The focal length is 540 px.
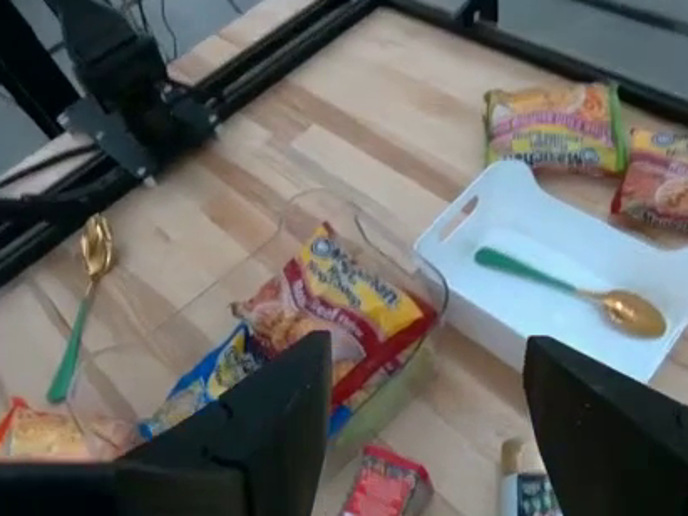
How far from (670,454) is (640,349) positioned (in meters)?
0.420

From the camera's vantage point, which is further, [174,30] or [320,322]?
[174,30]

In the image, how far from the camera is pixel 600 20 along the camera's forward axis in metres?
2.025

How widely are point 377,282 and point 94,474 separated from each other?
0.383 m

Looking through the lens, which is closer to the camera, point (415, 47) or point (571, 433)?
point (571, 433)

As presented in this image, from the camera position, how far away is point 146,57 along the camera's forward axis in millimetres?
598

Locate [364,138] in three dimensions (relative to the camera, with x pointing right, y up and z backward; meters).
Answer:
(0.025, 0.140, -0.642)

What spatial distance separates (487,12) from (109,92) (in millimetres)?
482

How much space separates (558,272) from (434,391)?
0.155 meters

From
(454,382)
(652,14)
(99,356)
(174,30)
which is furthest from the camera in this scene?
(174,30)

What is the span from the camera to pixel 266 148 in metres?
0.667

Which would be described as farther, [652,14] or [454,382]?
[652,14]

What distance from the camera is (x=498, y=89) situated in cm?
58.0

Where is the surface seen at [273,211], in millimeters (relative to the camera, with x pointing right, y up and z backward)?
(-76, 50, -604)

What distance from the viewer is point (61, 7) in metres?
0.564

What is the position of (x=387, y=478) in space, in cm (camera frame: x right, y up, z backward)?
(2.9, -14.4, -35.4)

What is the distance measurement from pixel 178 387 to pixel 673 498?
0.447 m

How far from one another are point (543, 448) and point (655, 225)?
1.561 ft

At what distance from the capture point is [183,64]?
803 mm

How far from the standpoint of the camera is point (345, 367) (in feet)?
1.301

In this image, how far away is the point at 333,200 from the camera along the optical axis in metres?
0.595

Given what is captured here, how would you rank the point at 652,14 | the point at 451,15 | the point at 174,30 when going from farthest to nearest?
the point at 174,30 > the point at 652,14 > the point at 451,15

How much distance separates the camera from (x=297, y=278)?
1.395ft
